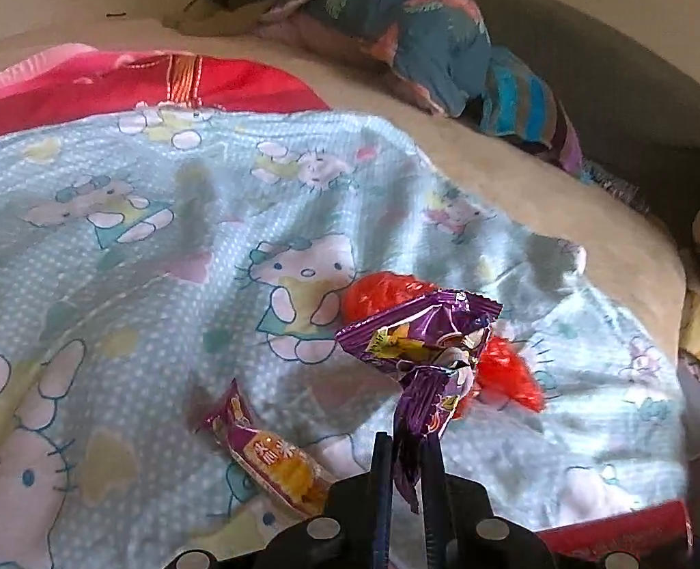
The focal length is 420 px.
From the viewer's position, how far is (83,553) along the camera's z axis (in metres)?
0.116

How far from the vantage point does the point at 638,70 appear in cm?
119.7

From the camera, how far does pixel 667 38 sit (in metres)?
1.164

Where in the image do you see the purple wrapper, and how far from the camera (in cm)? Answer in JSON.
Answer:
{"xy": [423, 346], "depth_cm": 13.4}

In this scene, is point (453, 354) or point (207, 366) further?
point (207, 366)

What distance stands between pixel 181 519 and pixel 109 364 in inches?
2.93

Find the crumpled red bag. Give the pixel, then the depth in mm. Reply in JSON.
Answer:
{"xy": [500, 366], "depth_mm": 249}

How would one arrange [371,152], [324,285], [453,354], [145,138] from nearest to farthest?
[453,354] → [324,285] → [145,138] → [371,152]

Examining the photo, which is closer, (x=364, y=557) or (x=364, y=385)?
(x=364, y=557)

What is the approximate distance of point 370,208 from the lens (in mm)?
407

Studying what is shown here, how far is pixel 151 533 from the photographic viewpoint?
125 millimetres

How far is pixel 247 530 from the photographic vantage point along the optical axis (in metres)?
0.150

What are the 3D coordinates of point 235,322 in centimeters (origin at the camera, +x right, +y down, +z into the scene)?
(-6.7, 2.0, 23.7)

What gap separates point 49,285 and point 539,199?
2.546 ft

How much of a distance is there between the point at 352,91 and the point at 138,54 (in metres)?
0.533

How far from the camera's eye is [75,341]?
0.575ft

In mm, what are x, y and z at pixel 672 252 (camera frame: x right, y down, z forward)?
(898, -126, 929)

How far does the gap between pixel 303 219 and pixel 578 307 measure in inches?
10.65

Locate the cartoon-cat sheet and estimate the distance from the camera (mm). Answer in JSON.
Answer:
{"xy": [67, 276], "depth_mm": 215}

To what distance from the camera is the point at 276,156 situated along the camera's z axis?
1.422ft
